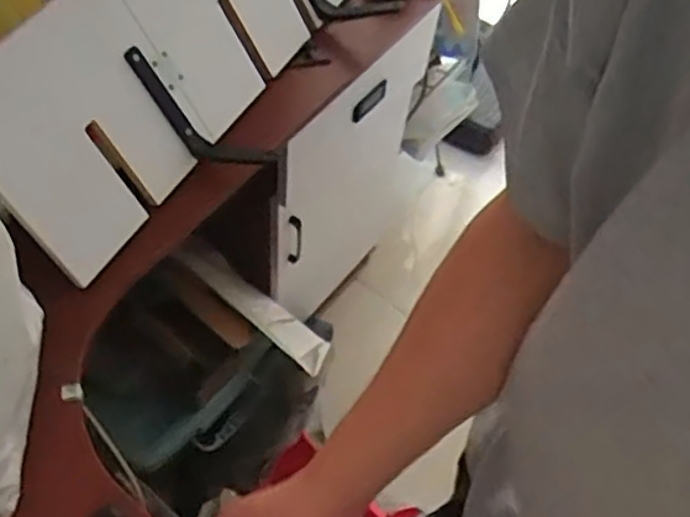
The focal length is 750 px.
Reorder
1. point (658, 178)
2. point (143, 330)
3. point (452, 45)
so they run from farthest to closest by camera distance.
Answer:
1. point (452, 45)
2. point (143, 330)
3. point (658, 178)

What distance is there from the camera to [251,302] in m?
1.25

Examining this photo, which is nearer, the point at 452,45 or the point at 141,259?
the point at 141,259

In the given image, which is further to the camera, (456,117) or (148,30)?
(456,117)

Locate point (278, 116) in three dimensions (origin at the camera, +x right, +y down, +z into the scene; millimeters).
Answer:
(-81, -172, 898)

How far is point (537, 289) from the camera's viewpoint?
1.718ft

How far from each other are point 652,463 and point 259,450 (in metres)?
1.02

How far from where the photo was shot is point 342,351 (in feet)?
5.61

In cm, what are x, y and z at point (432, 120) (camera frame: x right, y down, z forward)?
(16.0, -25.9, 141.7)

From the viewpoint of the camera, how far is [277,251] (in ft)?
3.86

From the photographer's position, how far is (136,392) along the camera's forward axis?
3.665 ft

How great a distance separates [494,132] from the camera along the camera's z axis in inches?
71.97

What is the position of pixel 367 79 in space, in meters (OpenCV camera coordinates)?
(0.029, -0.244, 1.021)

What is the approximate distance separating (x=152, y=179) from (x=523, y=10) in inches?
18.42

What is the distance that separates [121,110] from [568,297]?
555mm

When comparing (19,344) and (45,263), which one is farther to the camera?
(45,263)

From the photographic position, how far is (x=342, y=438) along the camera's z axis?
538 millimetres

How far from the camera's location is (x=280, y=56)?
94.8cm

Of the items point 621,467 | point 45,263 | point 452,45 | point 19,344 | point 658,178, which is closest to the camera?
point 658,178

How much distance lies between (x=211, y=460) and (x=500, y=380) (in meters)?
0.85

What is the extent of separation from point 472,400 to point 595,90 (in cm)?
25.2

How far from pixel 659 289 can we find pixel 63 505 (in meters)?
0.57

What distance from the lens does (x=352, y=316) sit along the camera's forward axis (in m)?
1.71
